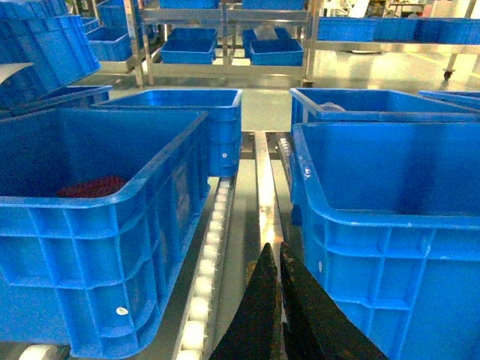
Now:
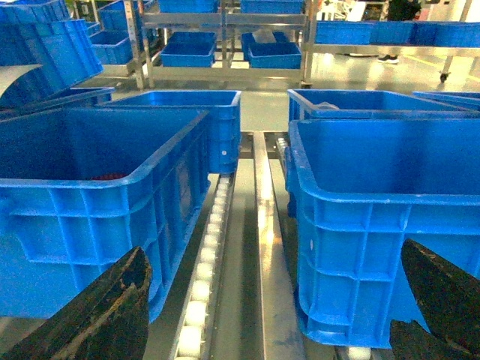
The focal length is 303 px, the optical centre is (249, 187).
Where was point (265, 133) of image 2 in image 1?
[266, 133]
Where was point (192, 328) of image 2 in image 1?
[189, 353]
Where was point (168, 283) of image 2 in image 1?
[164, 300]
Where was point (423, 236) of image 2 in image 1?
[448, 262]
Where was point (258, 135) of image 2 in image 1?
[259, 135]
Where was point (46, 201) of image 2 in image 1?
[25, 221]
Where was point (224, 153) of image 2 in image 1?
[225, 155]
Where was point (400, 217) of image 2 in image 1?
[422, 241]
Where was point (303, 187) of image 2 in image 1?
[312, 205]
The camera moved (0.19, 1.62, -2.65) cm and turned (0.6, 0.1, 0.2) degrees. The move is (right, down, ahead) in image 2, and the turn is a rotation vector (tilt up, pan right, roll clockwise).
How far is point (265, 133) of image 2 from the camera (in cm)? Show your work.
Match in image 1: (266, 133)
Lens distortion: small
Corrected for the turn = (266, 133) rotated by (-0.6, -0.1, -0.2) degrees = (265, 136)
Shift in y = 136 - 133 = 3 px, too small to triangulate
Estimated depth ~ 109.7 cm
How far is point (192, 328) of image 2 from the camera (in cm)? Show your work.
Match in image 1: (189, 353)
Lens distortion: small
Corrected for the turn = (189, 353) rotated by (-0.6, -0.1, -0.2) degrees = (189, 357)
Shift in y = 357 - 328 = 29 px
Pixels from centre = 357 - 187 = 170 px
Depth = (focal length * move down - pixels from centre * move ahead) / shift = (303 * 1.62 - 170 * (-2.65)) / 29 = (490.86 - (-450.5)) / 29 = 941.36 / 29 = 32.5 cm
